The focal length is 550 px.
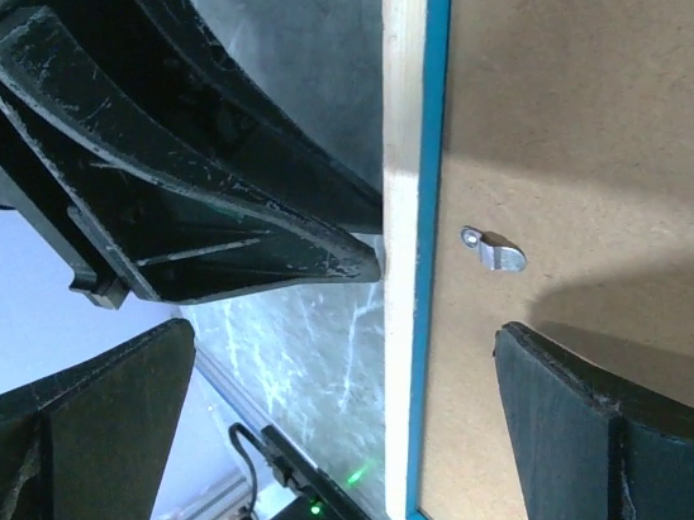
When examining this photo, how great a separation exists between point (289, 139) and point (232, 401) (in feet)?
1.56

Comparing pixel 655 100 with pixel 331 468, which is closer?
pixel 655 100

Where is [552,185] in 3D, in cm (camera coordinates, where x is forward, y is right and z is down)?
(12.5, 4.8, -1.7)

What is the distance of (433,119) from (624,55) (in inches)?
2.08

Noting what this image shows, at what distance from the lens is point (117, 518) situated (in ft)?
0.34

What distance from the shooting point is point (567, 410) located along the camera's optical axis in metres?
0.09

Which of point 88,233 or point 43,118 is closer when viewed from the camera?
point 43,118

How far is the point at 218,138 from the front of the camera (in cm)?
18.1

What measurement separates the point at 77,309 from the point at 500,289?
512 millimetres

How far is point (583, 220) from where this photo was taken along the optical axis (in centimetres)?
12.3

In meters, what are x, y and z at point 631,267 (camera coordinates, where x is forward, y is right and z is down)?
(0.118, 0.063, 0.002)

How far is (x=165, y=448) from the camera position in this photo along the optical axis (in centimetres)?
12.9

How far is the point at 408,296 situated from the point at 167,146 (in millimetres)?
89

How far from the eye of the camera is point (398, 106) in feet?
0.49

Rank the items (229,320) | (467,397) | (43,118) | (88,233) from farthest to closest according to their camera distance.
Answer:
(229,320), (467,397), (88,233), (43,118)

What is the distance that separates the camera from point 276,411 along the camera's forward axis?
1.581ft

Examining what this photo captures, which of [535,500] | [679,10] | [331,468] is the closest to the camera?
[679,10]

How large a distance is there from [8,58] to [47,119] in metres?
0.02

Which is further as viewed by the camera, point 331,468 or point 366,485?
point 331,468

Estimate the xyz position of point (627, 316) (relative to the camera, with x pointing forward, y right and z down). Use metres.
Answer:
(0.126, 0.066, 0.013)

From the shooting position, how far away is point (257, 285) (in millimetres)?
189

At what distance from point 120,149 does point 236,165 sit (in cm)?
4.6

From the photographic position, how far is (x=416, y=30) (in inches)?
5.23
